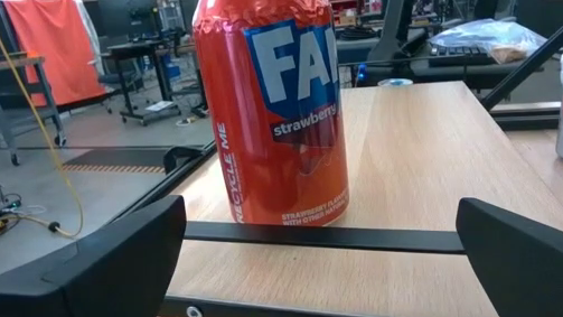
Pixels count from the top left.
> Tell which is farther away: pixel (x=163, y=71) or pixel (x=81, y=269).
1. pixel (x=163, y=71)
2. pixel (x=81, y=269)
1.
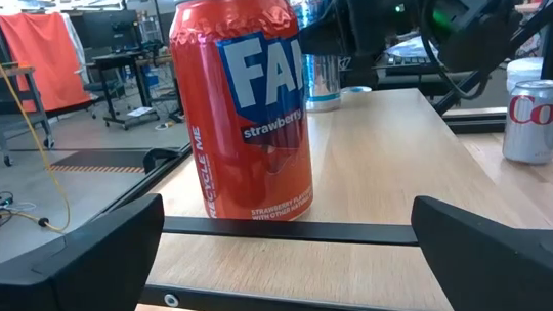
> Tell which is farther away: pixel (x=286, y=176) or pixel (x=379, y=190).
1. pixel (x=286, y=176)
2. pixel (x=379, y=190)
2.
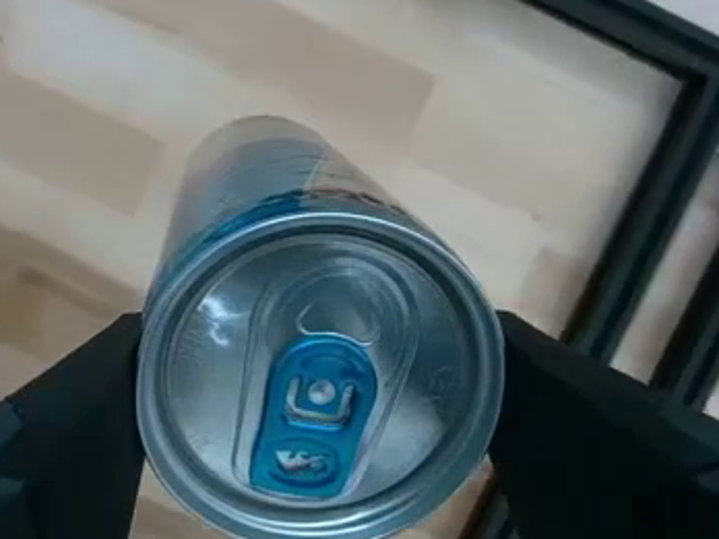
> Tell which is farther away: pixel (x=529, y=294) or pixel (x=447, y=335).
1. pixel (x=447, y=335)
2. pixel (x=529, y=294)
2.
